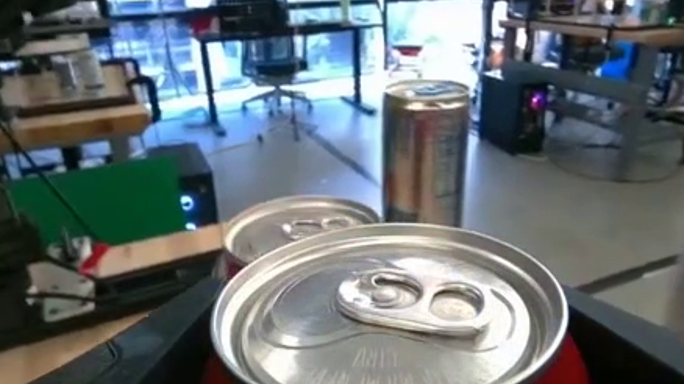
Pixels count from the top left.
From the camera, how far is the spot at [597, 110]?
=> 332 centimeters.
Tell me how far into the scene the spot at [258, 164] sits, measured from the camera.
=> 345 centimeters.
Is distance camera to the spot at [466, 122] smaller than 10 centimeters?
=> No.
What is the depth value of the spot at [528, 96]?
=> 326 centimeters.
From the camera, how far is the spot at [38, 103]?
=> 149 centimeters.
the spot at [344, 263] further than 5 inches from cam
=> No.
